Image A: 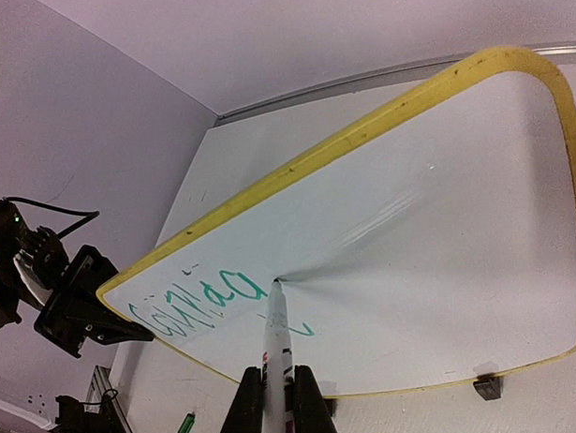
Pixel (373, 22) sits 38 cm from the camera.
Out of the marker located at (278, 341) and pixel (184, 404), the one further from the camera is pixel (184, 404).
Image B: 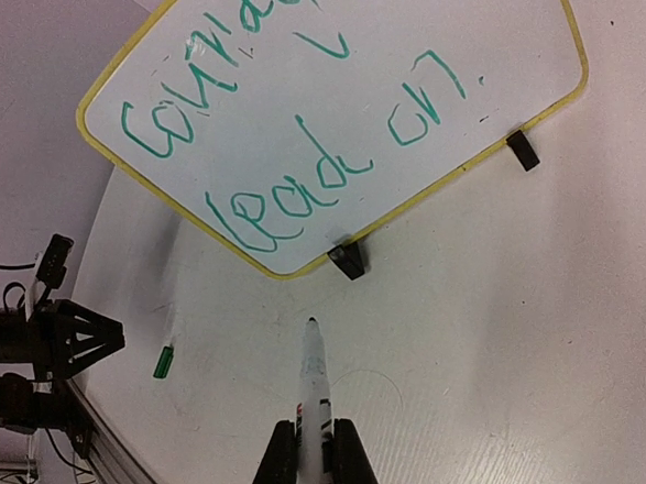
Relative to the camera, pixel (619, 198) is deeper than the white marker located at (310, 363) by 9 cm.
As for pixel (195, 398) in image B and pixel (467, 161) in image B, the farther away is pixel (195, 398) in image B.
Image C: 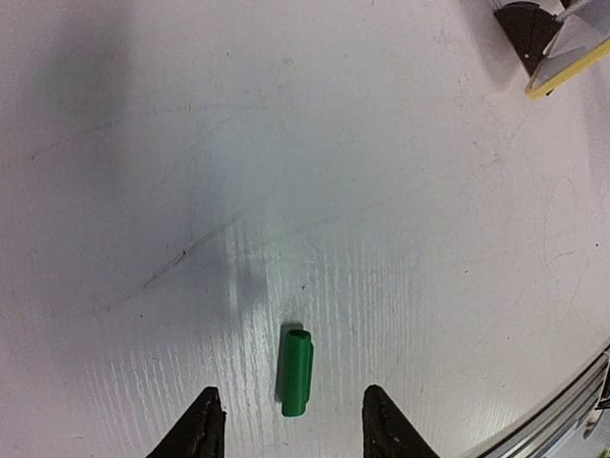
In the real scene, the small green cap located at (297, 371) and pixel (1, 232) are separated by 14 cm, point to point.
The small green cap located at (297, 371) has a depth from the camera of 15 cm.
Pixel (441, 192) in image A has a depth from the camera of 10 cm.
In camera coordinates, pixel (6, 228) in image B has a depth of 53 cm.
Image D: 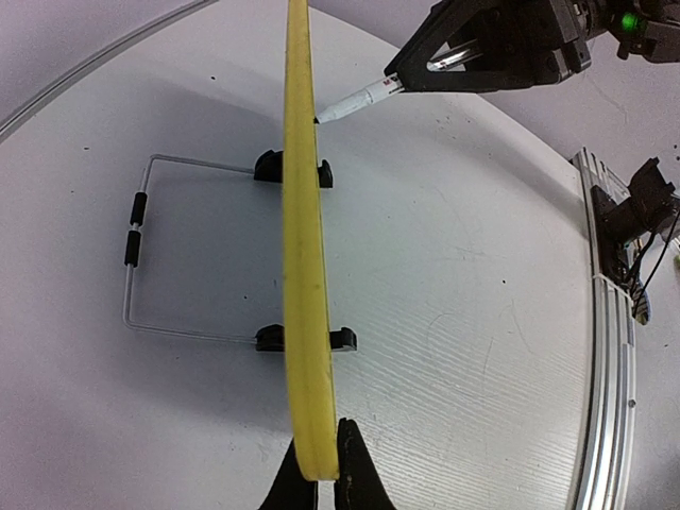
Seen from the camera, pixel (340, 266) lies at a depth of 31 cm.
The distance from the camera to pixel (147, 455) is 19 cm.
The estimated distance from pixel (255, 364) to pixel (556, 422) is 31 cm.
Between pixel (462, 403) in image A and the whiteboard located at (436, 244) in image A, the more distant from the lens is pixel (462, 403) in image A.
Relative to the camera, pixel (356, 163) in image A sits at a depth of 10 cm.
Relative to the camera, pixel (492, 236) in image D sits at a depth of 39 cm.
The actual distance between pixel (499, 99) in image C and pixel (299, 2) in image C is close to 15 cm.
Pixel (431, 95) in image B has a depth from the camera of 21 cm.
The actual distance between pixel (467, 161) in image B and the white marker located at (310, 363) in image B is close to 19 cm.
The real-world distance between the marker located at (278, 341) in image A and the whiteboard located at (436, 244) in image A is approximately 7 cm.
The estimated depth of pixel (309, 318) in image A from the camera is 17 cm.
